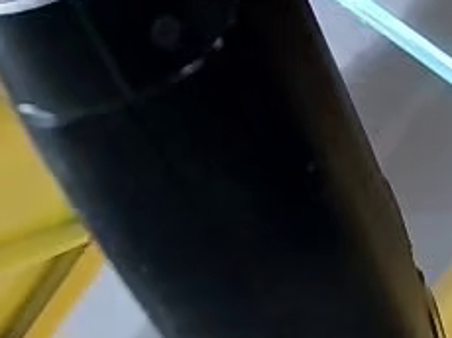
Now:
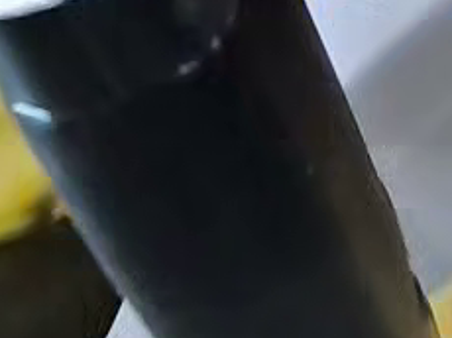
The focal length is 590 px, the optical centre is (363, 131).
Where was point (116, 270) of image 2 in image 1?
on the gripper
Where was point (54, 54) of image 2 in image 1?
on the gripper
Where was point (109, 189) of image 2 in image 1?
on the gripper
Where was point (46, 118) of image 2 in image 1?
on the gripper
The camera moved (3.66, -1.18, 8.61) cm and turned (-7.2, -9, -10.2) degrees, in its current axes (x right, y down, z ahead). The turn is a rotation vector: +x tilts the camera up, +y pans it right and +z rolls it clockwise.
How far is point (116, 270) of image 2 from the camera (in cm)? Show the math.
Match in image 1: it moves with the camera, so can't triangulate
Depth: about 6.3 cm
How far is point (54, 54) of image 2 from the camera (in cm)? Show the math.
Match in image 1: it moves with the camera, so can't triangulate
Depth: about 5.0 cm
